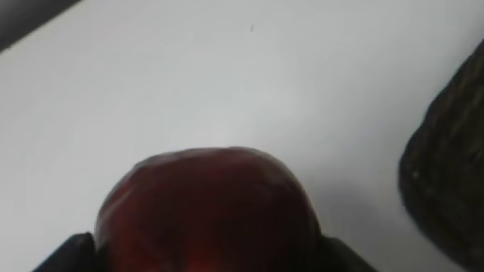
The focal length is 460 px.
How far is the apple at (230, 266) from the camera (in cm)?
10.6
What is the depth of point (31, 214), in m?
0.371
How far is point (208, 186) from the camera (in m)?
0.106
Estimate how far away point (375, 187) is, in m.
0.303
